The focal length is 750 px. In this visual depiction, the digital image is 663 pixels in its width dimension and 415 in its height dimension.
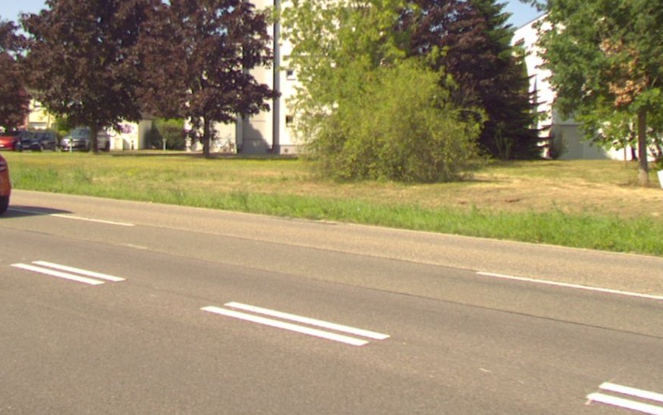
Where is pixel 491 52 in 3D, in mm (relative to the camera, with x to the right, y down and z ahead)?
(8177, -7720, 38682)

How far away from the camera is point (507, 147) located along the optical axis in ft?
128

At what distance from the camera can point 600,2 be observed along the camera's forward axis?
61.5 feet

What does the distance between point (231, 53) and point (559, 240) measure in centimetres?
2244

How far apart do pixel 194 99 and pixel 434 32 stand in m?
14.6

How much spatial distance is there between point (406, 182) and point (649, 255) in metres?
9.60

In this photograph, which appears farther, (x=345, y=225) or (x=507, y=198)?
(x=507, y=198)

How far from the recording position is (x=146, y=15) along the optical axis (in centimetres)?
3377

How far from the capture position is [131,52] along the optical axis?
3654cm

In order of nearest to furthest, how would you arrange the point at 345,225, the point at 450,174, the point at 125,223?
1. the point at 125,223
2. the point at 345,225
3. the point at 450,174

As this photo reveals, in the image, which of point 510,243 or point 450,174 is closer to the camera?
point 510,243

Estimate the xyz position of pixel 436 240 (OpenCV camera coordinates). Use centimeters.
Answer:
(151, 44, 1129)

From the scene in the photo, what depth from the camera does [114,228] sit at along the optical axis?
11.4 meters

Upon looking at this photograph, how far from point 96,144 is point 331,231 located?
30.5 meters

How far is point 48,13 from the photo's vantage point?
36642 millimetres

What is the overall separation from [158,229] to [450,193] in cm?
829

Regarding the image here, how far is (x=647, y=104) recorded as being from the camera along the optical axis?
57.8 ft

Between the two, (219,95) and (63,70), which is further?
(63,70)

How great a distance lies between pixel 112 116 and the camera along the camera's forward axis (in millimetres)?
36177

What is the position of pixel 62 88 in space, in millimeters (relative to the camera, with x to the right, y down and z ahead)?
(-13349, -5631, 35679)

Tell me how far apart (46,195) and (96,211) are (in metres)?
2.94

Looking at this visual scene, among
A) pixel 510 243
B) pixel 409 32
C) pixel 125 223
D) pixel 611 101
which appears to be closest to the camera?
pixel 510 243

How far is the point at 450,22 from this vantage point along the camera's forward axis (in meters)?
37.2
